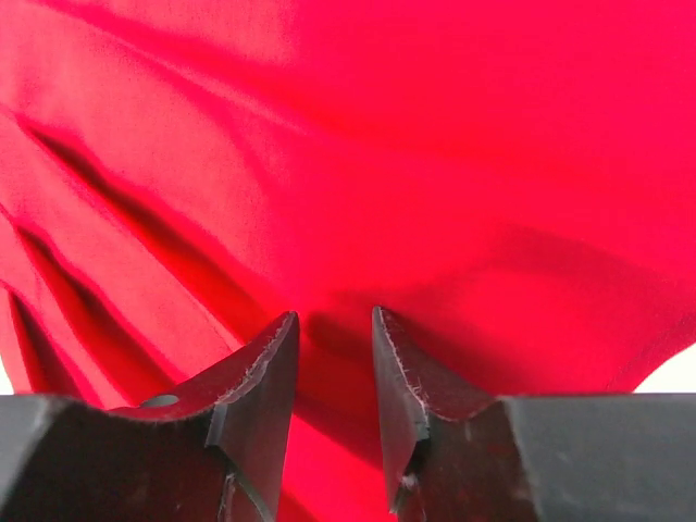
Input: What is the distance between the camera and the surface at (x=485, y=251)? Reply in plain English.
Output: The camera sees the surface at (x=485, y=251) at a depth of 135 mm.
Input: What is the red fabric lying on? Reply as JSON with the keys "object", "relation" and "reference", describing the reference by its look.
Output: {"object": "red fabric", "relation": "on", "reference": "white surface"}
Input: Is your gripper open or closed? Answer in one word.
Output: Open
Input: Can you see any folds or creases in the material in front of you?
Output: Yes, there are several.
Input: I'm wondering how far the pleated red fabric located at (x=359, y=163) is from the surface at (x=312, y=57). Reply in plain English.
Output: The Euclidean distance from the surface at (x=312, y=57) to the pleated red fabric located at (x=359, y=163) measures 37 mm.
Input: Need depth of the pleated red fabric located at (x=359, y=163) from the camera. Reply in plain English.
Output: Along the camera's viewing axis, the pleated red fabric located at (x=359, y=163) is 143 mm out.
